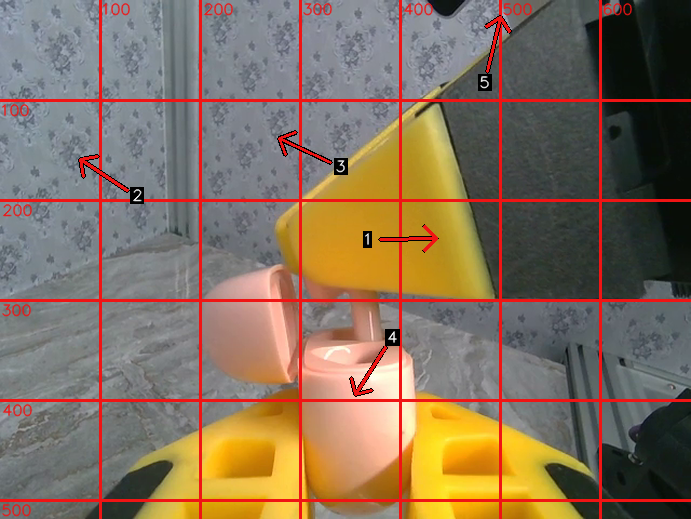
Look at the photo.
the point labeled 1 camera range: 7 cm
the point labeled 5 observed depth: 55 cm
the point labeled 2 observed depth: 62 cm
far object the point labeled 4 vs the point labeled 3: the point labeled 3
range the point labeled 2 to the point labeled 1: 70 cm
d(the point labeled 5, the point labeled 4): 62 cm
